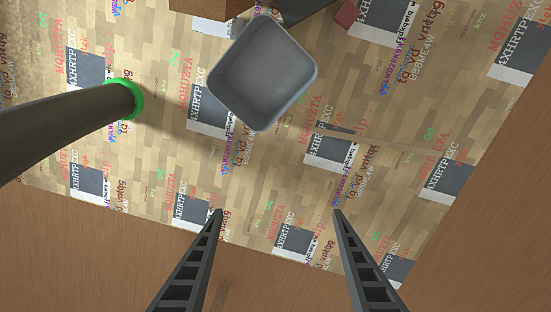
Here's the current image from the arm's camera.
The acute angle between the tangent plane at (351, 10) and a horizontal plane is 0 degrees.
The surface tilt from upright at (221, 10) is 77 degrees.
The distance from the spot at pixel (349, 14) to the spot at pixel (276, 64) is 0.15 m.
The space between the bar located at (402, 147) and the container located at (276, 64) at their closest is 0.07 m.
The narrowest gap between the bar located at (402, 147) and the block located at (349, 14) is 0.19 m.
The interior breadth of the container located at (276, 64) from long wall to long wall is 0.13 m.
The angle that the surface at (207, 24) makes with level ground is 0 degrees.
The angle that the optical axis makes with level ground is 67 degrees.
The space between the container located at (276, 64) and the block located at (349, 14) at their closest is 0.07 m.
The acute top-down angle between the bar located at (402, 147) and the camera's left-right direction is 10 degrees.
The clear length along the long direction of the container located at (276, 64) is 0.15 m.
